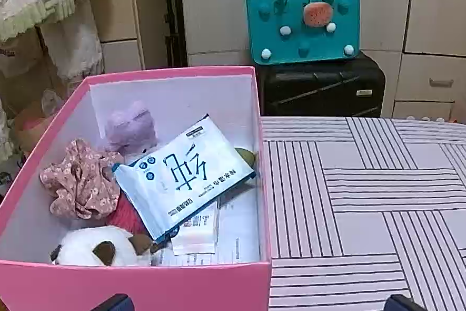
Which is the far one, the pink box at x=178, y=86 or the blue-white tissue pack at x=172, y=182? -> The pink box sits farther back.
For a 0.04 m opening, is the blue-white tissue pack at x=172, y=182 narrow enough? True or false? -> False.
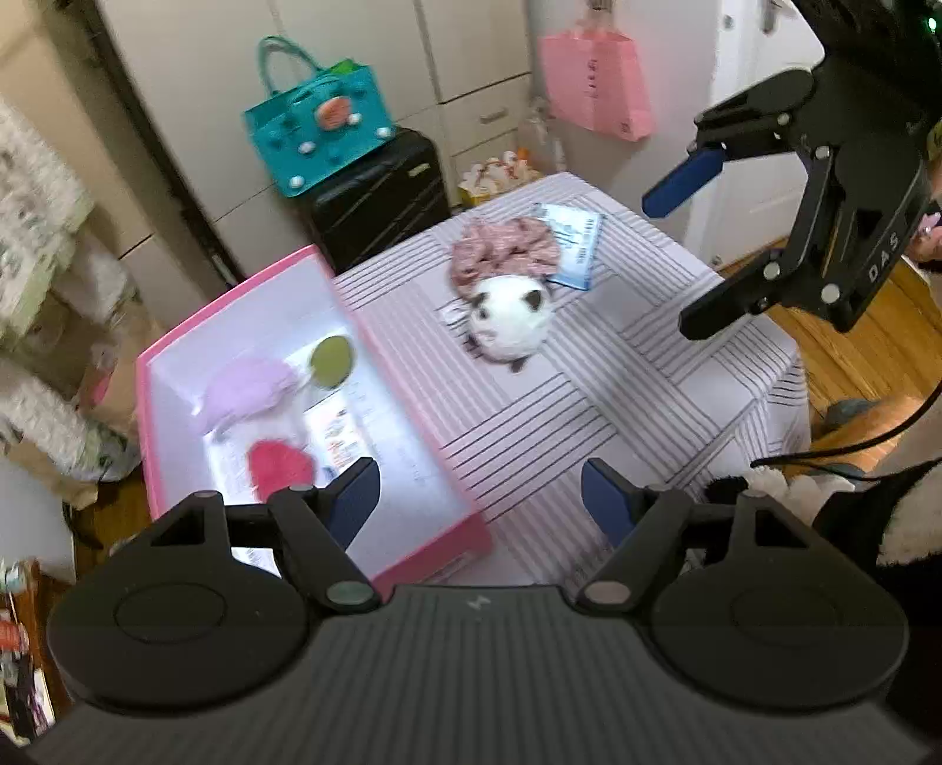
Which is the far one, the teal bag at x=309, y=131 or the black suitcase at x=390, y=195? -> The black suitcase sits farther back.
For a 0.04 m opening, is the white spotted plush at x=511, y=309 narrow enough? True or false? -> False.
